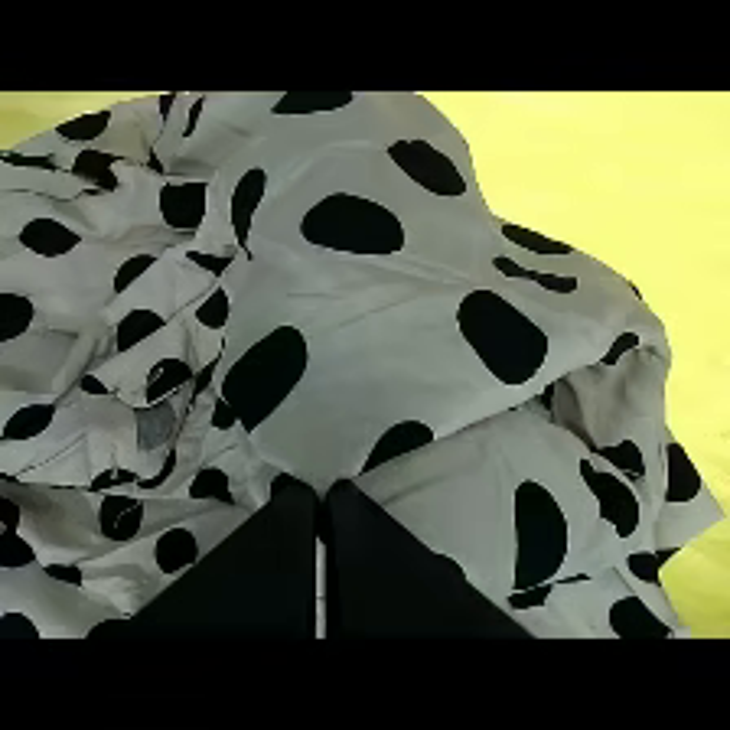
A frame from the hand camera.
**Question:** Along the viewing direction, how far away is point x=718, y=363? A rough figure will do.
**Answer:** Approximately 32 centimetres.

